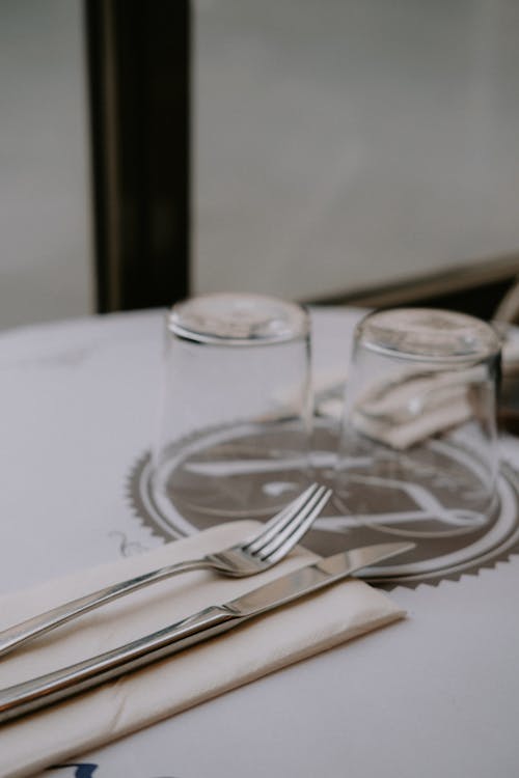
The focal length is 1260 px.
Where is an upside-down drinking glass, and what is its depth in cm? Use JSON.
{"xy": [420, 424], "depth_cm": 59.7}
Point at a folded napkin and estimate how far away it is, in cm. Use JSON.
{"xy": [409, 408], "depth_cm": 60.8}
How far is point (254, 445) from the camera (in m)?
0.581
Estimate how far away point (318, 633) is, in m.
0.431
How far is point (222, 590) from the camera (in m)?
0.449
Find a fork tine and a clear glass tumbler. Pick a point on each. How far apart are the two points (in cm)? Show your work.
Fork tine: pixel (288, 526), depth ≈ 48.1 cm
Clear glass tumbler: pixel (233, 410), depth ≈ 60.3 cm
Gap in the image plane ≈ 4.9 cm
Depth gap = 60.3 − 48.1 = 12.2 cm
Straight-line distance = √(gap in the image plane² + depth gap²) = √(4.9² + 12.2²) = 13.1 cm
